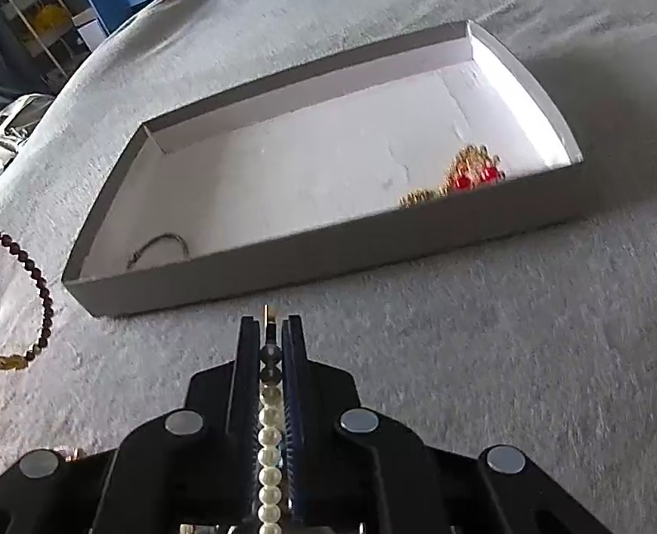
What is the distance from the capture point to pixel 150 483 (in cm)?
6.3

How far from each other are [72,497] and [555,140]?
9.77 inches

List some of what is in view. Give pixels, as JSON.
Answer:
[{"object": "pearl hair clip", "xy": [269, 468]}]

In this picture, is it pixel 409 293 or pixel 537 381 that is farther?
pixel 409 293

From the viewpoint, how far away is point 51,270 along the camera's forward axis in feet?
1.062

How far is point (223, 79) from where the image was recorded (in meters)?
0.469

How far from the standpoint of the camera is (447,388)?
0.182m

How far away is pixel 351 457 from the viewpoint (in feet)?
0.259

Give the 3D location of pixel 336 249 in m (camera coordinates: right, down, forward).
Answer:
(0.004, -0.008, 0.220)

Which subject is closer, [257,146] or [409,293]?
[409,293]

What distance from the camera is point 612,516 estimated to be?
124 mm

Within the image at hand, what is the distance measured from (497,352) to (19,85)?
2192 millimetres

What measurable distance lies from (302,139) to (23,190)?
0.329 m

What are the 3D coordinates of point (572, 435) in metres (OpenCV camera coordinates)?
(0.093, 0.065, 0.151)

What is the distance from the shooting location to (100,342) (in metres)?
0.256

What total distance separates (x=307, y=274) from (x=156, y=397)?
100 mm

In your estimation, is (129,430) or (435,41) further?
(435,41)

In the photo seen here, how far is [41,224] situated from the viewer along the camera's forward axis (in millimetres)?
374
